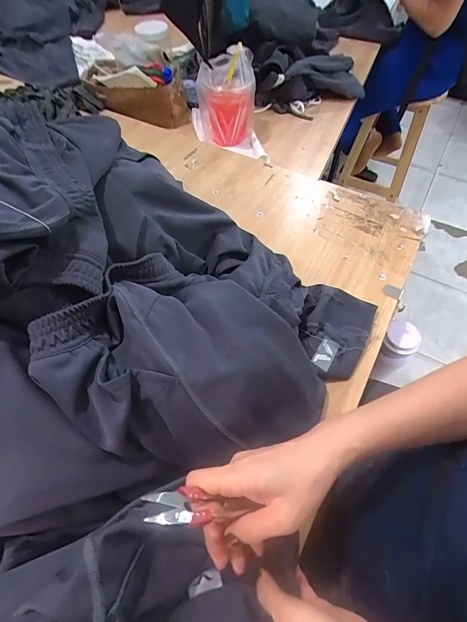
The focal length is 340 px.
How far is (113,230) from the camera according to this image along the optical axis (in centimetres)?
39.1

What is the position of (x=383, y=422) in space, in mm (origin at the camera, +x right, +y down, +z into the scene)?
(126, 94, 289)

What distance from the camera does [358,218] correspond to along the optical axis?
62.8 cm

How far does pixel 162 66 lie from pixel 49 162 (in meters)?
0.600

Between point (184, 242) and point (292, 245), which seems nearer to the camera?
point (184, 242)

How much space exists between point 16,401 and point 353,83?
1.009m

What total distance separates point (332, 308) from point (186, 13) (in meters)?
0.666

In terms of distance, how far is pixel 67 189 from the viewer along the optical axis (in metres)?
0.326

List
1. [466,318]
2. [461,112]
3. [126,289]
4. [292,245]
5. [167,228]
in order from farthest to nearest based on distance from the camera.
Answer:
[461,112], [466,318], [292,245], [167,228], [126,289]

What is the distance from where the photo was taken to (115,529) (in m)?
0.270

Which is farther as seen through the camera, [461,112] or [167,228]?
[461,112]

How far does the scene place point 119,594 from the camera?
0.258 meters

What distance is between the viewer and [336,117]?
88.8 cm

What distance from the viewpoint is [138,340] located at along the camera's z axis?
0.326 m

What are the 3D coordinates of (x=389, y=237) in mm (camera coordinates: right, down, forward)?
(272, -129, 600)

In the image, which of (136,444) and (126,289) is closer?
(136,444)

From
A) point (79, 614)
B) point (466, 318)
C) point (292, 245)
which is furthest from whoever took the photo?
point (466, 318)

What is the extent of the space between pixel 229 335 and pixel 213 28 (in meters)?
0.973

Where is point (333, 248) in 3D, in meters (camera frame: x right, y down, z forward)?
(0.171, -0.108, 0.592)

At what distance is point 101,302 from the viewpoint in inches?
12.74

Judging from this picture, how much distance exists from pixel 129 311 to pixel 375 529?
31.8cm

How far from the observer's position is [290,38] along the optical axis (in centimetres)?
100.2

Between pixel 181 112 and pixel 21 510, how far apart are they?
2.875 ft
